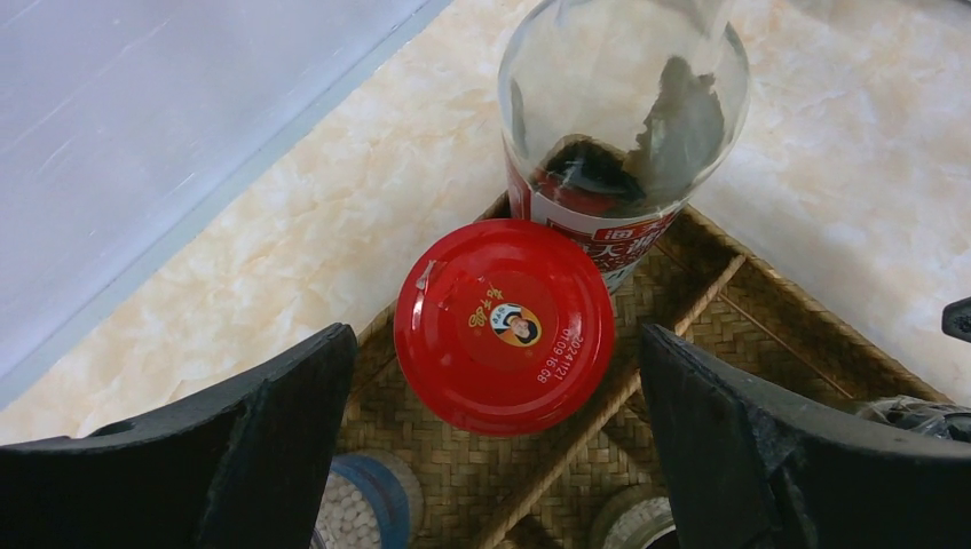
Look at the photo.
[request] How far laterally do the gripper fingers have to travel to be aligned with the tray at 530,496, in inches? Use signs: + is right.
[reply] +0.6
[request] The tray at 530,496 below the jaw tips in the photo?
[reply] yes
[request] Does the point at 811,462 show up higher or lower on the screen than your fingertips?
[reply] lower
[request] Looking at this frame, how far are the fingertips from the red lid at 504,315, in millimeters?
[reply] 9
